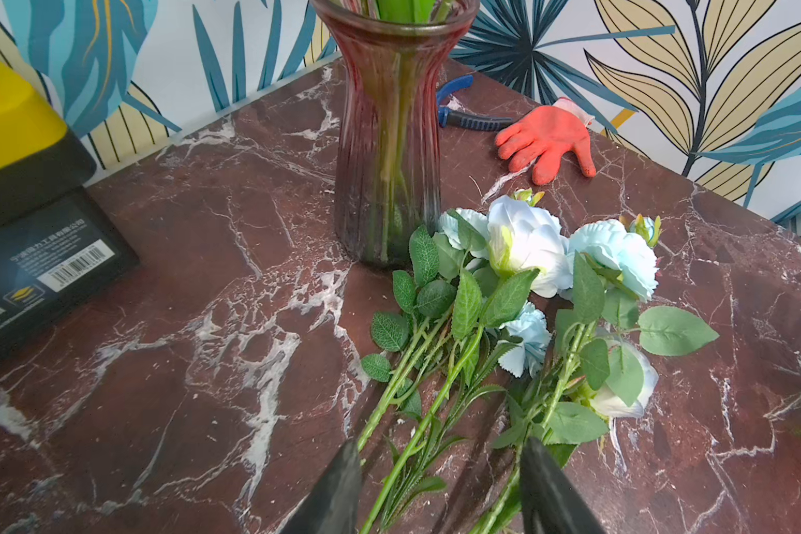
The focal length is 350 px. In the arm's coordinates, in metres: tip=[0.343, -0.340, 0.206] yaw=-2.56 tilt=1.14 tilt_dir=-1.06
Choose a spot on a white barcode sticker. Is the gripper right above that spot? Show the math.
White barcode sticker: at (74, 267)
Spot straight below the gripper: (397, 508)
Error right in the image ≈ -0.255 m
Error up in the image ≈ 0.135 m
Image right, in the arm's axes = (cos(yaw), sin(yaw)) = (cos(-2.56), sin(-2.56)) = (-0.836, -0.549)
Image up, in the arm's axes = (-sin(yaw), cos(yaw)) = (0.549, -0.836)
Move = error right * image right + error up * image up = -0.255 * (-0.836, -0.549) + 0.135 * (0.549, -0.836) = (0.287, 0.027) m
New position = tip + move = (0.343, -0.340) + (0.287, 0.027) = (0.630, -0.313) m
Length of the move = sqrt(0.287^2 + 0.027^2) = 0.288 m
Lined up (within 0.02 m)? 0.288 >= 0.02, so no
